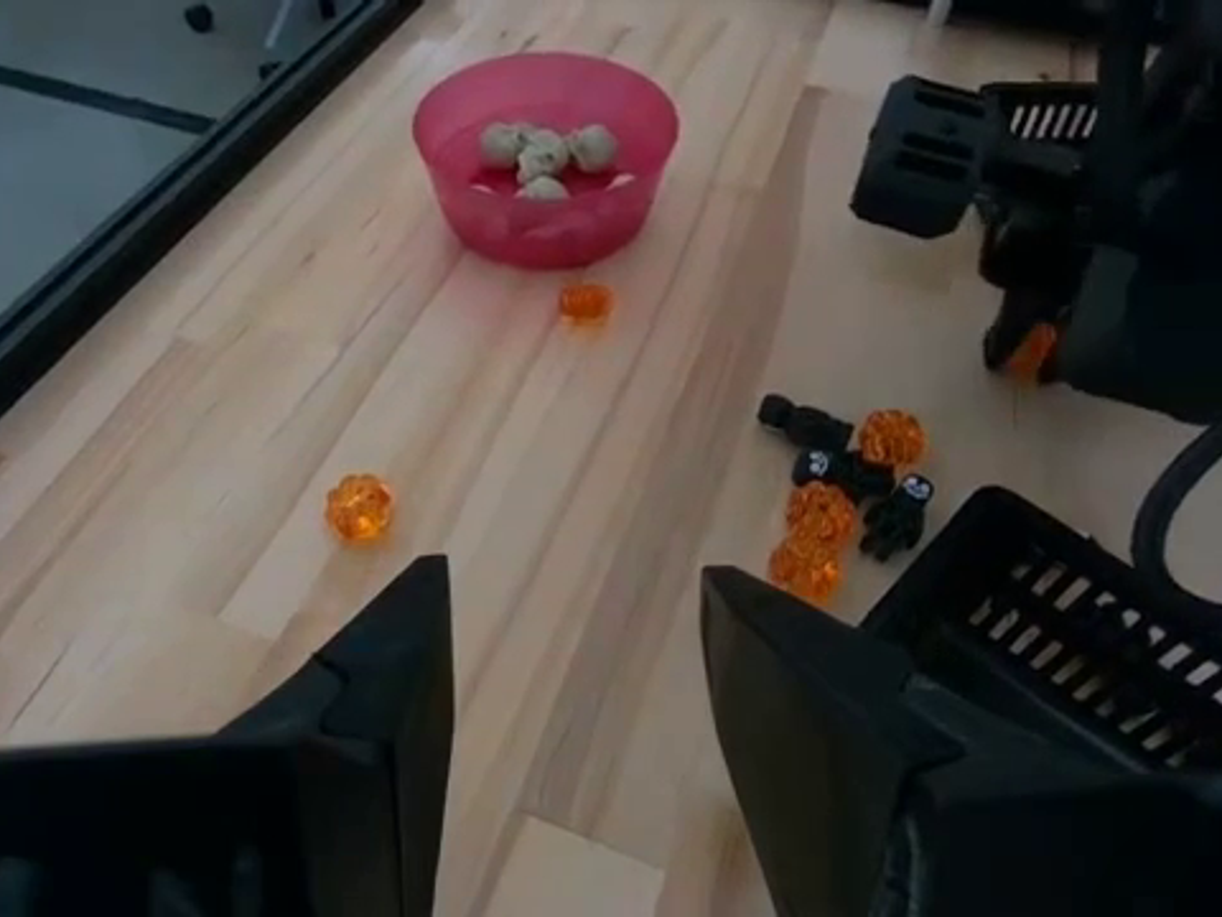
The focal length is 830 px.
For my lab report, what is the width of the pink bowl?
10.9 centimeters
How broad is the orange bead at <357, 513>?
2.2 centimeters
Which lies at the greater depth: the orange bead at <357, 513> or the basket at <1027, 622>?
The orange bead
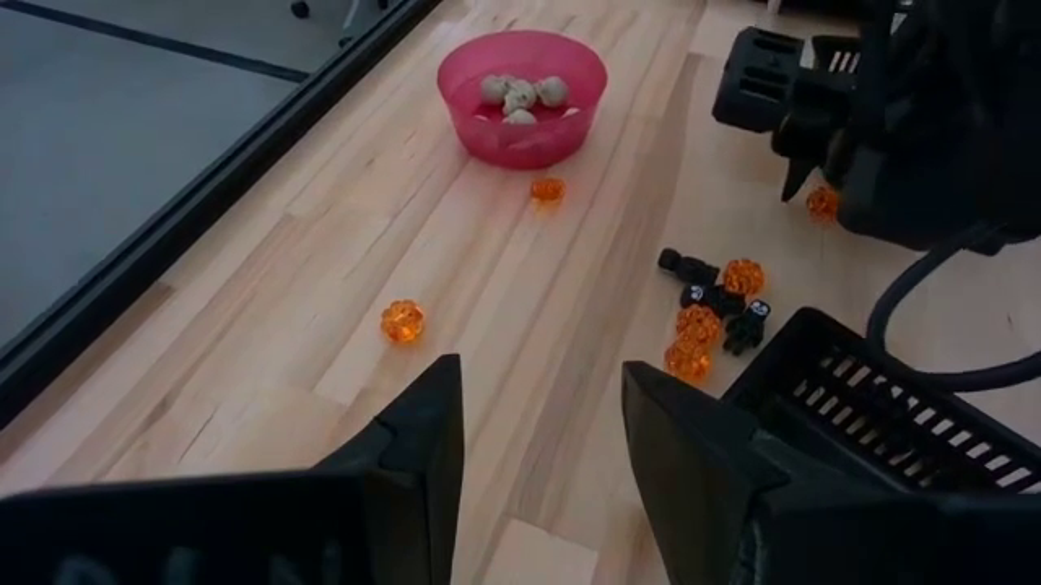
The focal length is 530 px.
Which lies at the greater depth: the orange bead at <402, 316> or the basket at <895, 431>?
The orange bead
